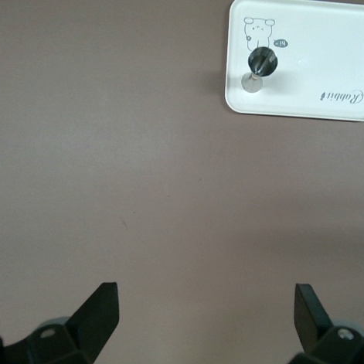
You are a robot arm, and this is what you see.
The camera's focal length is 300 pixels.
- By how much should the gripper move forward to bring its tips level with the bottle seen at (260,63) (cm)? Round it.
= 33
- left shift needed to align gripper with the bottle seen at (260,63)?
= No.
